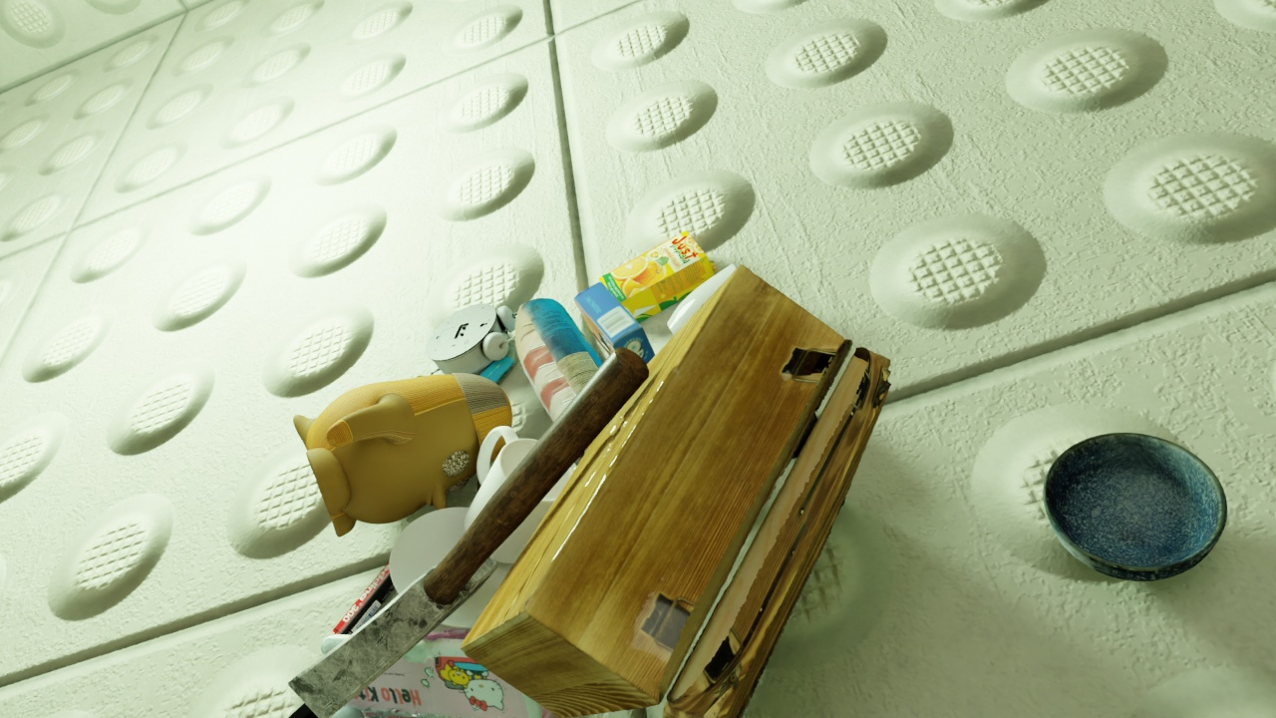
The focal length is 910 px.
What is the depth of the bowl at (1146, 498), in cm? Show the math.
Edge pixels: (1043, 506), (1226, 506)
Real size ≈ 13.3 cm
Size in pixels = 1226 - 1043 = 183 px
Depth = focal length · real size / size in pixels = 910 · 13.3 / 183 = 66.1 cm
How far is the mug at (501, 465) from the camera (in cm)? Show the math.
Edge pixels: (525, 437), (465, 530)
Real size ≈ 10.2 cm
Size in pixels = √((525 - 465)² + (530 - 437)²) = 111 px
Depth = focal length · real size / size in pixels = 910 · 10.2 / 111 = 83.6 cm
